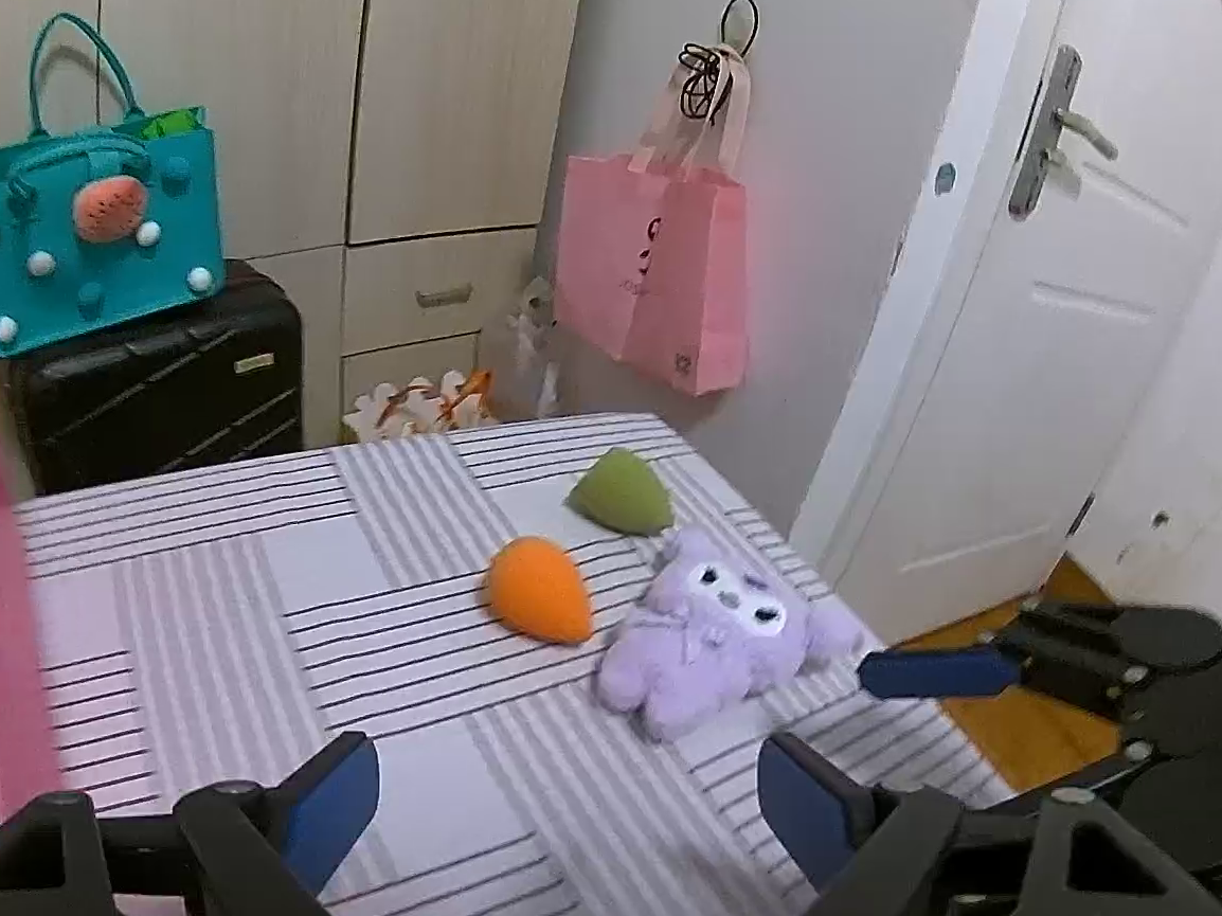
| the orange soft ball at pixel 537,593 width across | 4.2cm. |
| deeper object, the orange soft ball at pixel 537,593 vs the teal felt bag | The teal felt bag. |
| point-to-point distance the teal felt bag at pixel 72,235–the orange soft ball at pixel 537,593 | 65.1cm. |
